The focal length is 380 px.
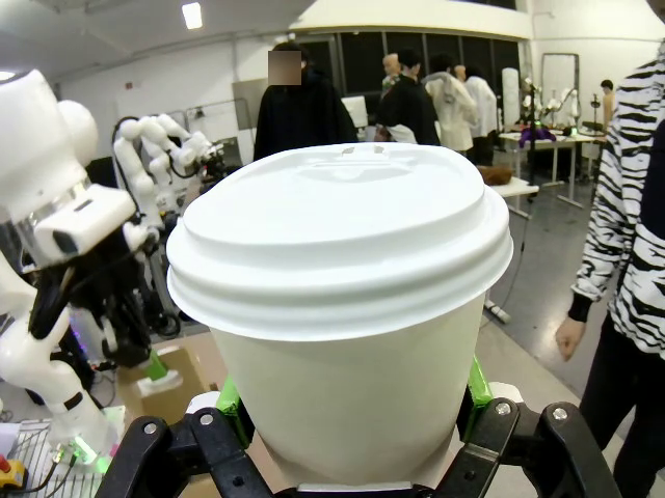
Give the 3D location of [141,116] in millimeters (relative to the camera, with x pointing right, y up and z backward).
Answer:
(-3122, 2301, -5343)

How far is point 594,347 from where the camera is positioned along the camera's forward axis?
1854 millimetres

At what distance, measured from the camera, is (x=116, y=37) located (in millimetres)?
3740

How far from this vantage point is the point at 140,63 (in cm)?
501.7

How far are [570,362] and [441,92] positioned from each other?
242.2 centimetres

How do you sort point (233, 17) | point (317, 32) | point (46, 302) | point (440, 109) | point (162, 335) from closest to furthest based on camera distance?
point (46, 302) → point (162, 335) → point (440, 109) → point (233, 17) → point (317, 32)

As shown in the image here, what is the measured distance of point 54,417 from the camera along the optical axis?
2.223 ft

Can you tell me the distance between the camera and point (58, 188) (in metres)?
0.256

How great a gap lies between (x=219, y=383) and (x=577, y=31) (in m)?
7.149

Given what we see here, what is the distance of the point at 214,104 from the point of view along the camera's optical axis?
18.550 ft

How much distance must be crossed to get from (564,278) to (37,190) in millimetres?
3167

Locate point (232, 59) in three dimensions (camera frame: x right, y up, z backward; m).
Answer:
(-1.653, 3.254, -5.484)

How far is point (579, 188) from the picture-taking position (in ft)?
15.215

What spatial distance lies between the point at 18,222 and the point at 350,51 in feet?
21.878

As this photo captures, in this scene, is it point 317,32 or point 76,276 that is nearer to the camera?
point 76,276

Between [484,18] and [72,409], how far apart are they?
25.771ft

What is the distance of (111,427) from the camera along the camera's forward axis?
0.795m

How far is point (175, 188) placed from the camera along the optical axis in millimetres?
2647

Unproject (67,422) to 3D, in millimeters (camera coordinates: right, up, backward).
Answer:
(-626, -391, -670)

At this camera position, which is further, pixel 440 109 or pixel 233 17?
pixel 233 17

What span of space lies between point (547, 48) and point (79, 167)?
7799 mm

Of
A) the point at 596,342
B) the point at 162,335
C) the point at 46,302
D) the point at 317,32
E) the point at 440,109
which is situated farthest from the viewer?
the point at 317,32

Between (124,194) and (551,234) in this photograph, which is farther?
(551,234)
